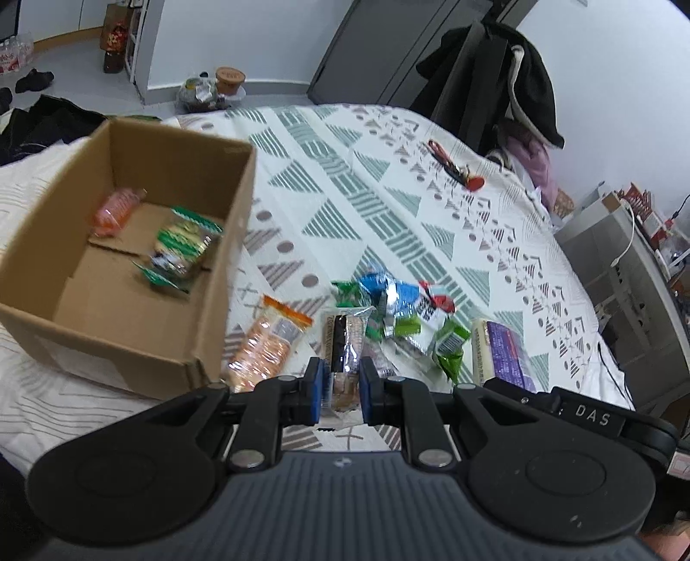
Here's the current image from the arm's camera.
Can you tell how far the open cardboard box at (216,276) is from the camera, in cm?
17.3
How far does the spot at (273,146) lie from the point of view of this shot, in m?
0.429
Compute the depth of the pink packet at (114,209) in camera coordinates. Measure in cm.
23.9
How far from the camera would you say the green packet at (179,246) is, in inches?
9.8
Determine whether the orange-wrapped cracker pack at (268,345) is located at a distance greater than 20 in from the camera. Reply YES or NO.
NO
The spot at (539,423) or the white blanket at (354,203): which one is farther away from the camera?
white blanket at (354,203)
